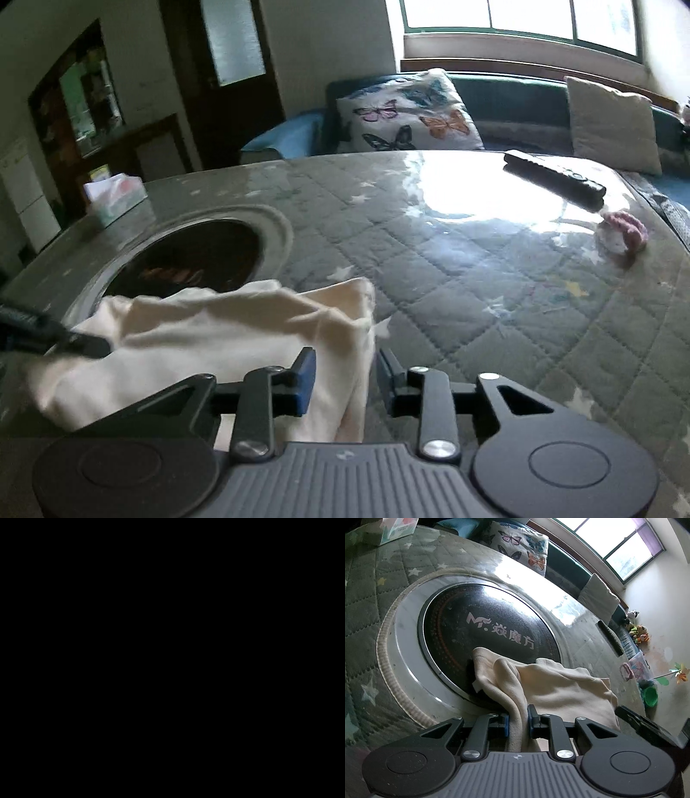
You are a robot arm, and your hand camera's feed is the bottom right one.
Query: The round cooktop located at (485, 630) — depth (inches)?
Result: 8.6
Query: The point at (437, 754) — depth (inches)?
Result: 2.1
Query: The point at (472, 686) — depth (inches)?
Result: 6.6
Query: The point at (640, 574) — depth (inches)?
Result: 75.7
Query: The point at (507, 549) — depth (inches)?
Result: 42.0
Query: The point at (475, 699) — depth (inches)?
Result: 6.4
